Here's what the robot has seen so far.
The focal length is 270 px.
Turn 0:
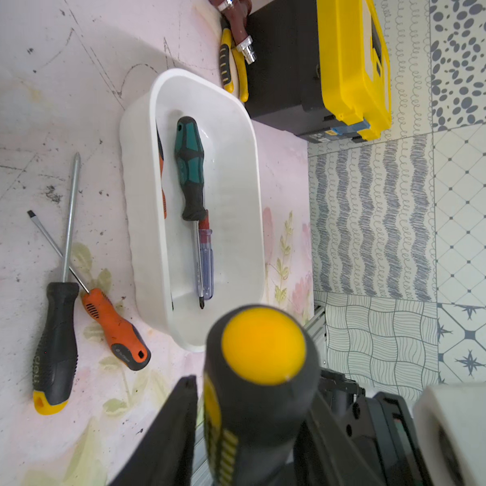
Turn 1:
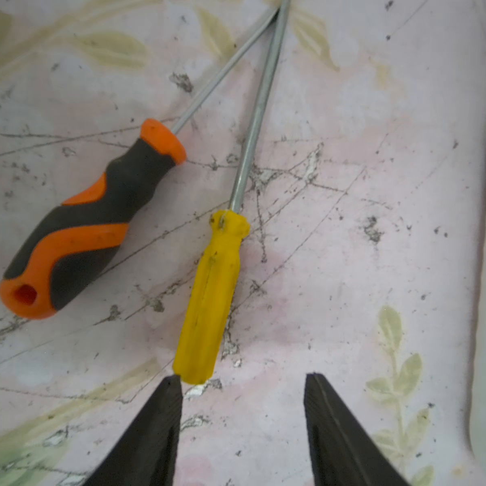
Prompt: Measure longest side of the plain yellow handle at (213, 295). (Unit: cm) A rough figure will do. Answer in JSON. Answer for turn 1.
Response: {"value_cm": 7}

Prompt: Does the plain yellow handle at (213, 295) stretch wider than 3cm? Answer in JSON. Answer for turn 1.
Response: {"value": false}

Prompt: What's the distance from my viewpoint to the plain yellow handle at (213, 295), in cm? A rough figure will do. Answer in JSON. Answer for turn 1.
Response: {"value_cm": 11}

